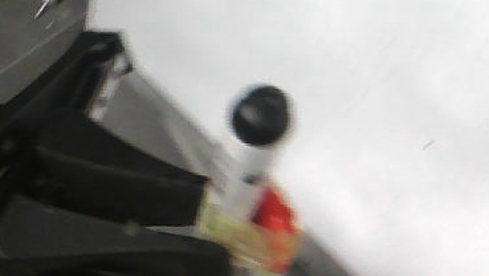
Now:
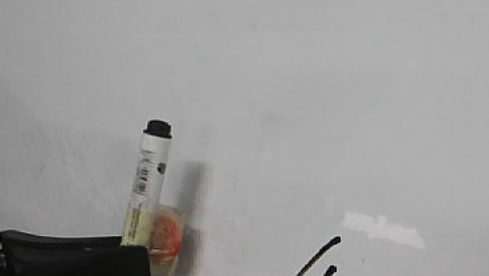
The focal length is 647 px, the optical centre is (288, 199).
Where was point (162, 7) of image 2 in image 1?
out of view
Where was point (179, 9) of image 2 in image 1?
out of view
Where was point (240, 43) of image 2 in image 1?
out of view
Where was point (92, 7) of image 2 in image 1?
out of view
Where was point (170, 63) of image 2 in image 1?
out of view
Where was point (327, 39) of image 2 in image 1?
out of view
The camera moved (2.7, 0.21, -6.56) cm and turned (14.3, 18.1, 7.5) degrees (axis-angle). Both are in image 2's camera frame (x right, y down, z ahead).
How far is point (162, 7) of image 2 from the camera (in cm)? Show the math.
In image 1: out of view, so can't triangulate
Estimated depth ≈ 45.2 cm
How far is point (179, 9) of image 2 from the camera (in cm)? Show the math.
In image 1: out of view, so can't triangulate
Estimated depth ≈ 43.8 cm
